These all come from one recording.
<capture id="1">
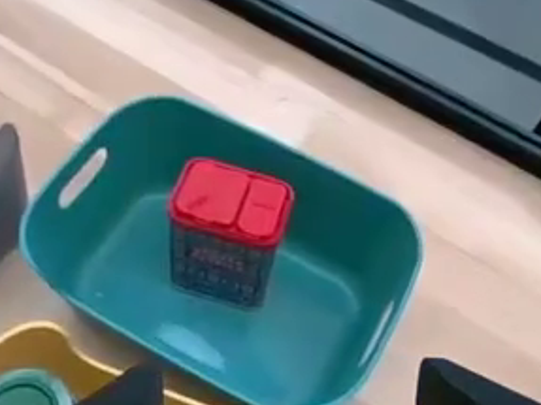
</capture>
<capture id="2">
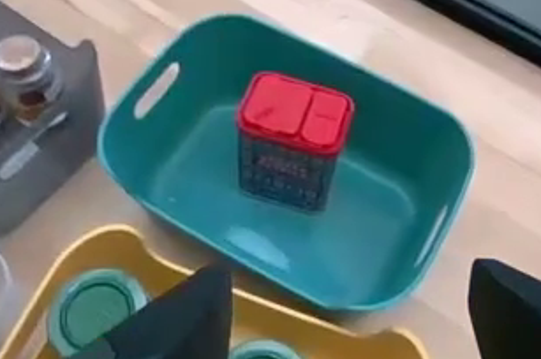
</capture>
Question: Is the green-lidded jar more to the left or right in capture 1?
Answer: left

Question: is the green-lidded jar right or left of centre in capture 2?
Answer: left

